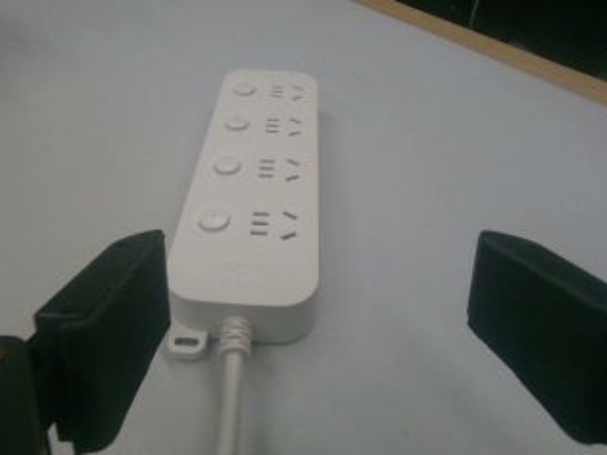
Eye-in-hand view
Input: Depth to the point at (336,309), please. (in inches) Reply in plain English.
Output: It's roughly 8.1 in from the lens.
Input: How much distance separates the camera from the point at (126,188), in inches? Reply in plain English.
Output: Maybe 9.9 in.
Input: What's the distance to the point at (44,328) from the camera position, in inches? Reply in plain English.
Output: It's 2.4 in away.
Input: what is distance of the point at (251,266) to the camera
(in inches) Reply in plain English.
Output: It's about 7.0 in away.
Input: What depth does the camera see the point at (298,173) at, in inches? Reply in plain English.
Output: Somewhere near 8.9 in.
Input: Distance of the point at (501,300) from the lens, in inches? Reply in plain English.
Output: Estimated at 3.6 in.
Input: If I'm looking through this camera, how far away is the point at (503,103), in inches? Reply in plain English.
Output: Roughly 14.6 in from the viewpoint.
